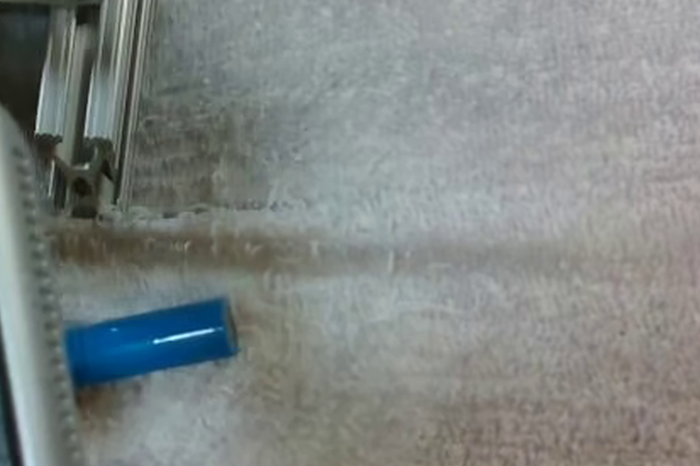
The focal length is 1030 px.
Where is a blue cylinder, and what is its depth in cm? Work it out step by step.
Position in the image: (192, 334)
Opposite edges: (146, 314), (157, 371)
Size in the image = sqrt((157 - 146)^2 + (371 - 314)^2) = 58 px
Actual size: about 1.7 cm
Distance = focal length * actual size / size in the image = 1030 * 1.7 / 58 = 30.2 cm
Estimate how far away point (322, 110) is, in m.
0.313
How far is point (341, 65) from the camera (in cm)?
31.3
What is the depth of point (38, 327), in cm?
16.2
